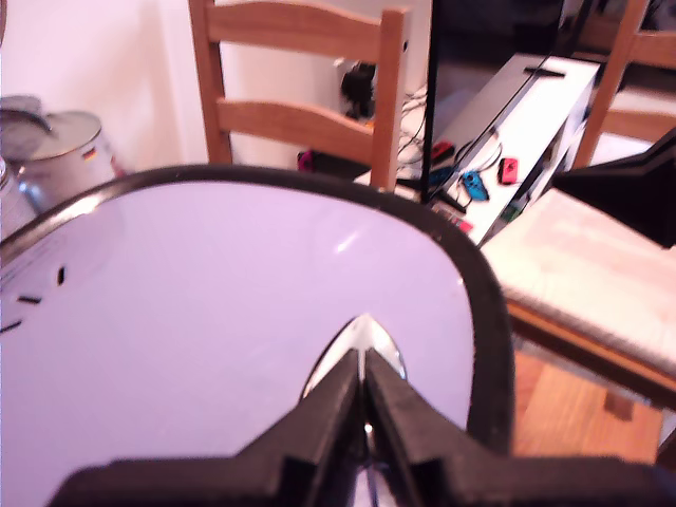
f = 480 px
Q1. From this vantage point, how far off is the spot at column 596, row 479, in inches? Answer in a sentence.
A1. The spot at column 596, row 479 sits about 2.1 inches away.

Q2. distance camera the spot at column 305, row 470
I need it in inches. Answer in a sentence.
A2. I'd say 2.6 inches.

Q3. How far does the camera sit from the spot at column 310, row 414, in inches? Tell me briefly.
A3. About 3.7 inches.

Q4. Estimate the camera's range to the spot at column 389, row 440. I need it in inches. Answer in a sentence.
A4. It's roughly 3.5 inches from the lens.

Q5. camera to the spot at column 405, row 448 distance pls
I need it in inches. Tell me briefly.
A5. Approximately 3.2 inches.

